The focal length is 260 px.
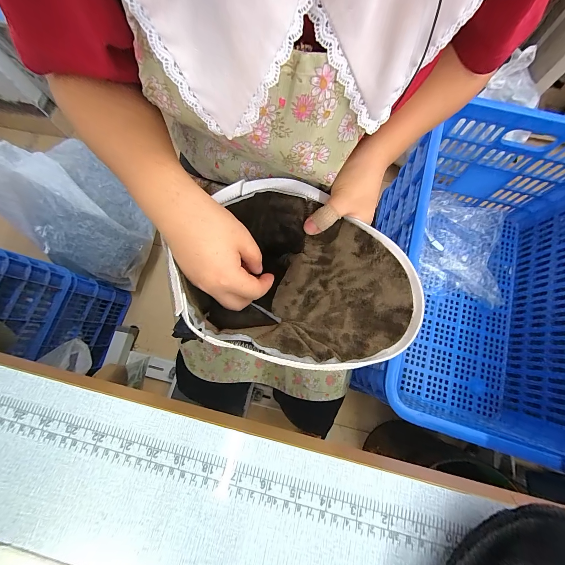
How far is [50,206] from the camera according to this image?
0.738 meters

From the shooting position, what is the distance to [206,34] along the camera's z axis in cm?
15.8

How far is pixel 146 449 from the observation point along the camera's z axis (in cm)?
22.5

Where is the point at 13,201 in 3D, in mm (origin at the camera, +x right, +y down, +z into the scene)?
(-767, -231, 737)

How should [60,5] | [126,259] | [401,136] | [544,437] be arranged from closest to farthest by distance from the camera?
[60,5]
[401,136]
[544,437]
[126,259]

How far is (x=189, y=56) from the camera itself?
0.559 ft

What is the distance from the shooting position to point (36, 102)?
108.5cm

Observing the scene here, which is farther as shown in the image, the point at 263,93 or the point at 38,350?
the point at 38,350

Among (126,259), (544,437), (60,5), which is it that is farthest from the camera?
(126,259)

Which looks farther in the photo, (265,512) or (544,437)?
(544,437)

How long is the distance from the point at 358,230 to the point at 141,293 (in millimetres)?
970

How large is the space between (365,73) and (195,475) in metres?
0.345

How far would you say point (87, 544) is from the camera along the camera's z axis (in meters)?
0.209

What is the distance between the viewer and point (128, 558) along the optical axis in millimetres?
207

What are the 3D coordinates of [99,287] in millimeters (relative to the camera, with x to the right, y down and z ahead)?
(-608, 17, 858)

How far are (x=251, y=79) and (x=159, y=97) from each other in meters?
0.115

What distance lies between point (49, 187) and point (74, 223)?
0.358 ft

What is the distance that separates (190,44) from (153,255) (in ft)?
3.274

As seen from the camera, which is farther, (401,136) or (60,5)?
(401,136)

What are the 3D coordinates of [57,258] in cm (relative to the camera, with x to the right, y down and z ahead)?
(-71.3, -7.6, 82.0)

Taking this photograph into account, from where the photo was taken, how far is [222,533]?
21.0 centimetres

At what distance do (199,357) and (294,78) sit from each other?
0.418 meters

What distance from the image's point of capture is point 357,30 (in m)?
0.167
